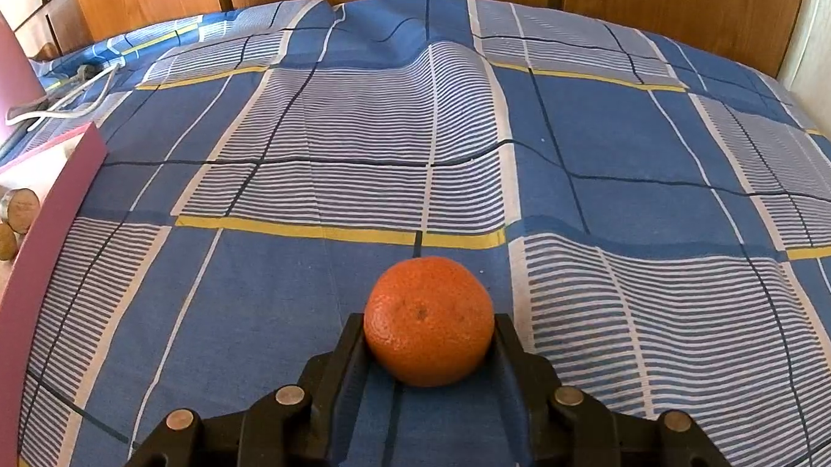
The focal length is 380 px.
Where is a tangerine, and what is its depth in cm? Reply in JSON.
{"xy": [429, 319], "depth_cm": 9.7}
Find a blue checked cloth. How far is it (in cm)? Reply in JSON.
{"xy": [619, 177], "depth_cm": 17.7}
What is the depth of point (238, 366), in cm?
11.4
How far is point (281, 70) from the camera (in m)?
0.257
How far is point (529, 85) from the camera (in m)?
0.234
